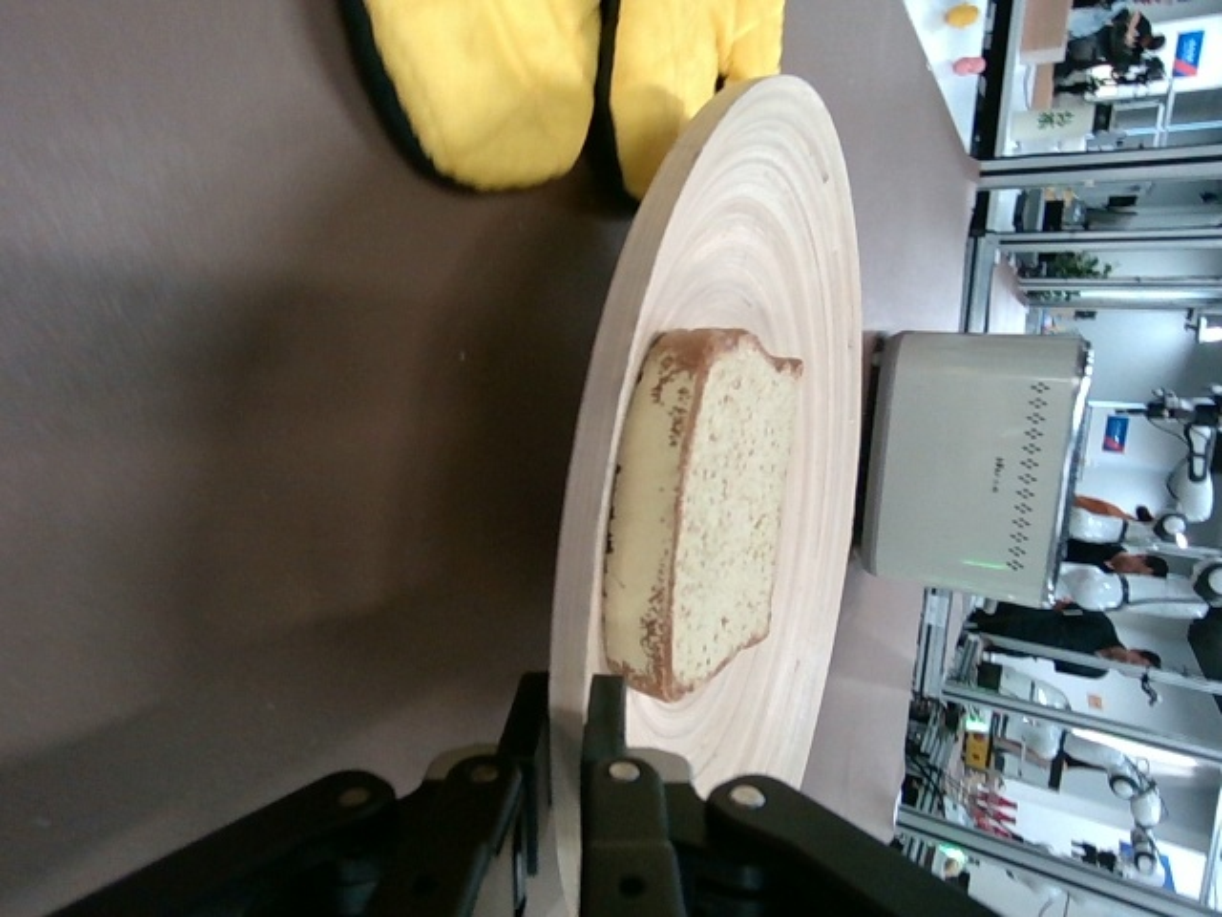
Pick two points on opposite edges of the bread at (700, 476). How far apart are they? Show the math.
True size ≈ 9.0 cm
Opposite edges: (671, 701), (720, 330)
Size in the image = sqrt((720 - 671)^2 + (701 - 330)^2) = 374 px
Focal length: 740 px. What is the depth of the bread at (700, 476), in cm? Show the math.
Distance = focal length * true size / size in the image = 740 * 9.0 / 374 = 17.8 cm
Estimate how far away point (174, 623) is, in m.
0.149
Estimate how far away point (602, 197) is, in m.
0.266
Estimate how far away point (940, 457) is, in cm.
67.9
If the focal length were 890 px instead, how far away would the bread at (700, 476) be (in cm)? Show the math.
Distance = focal length * true size / size in the image = 890 * 9.0 / 374 = 21.4 cm
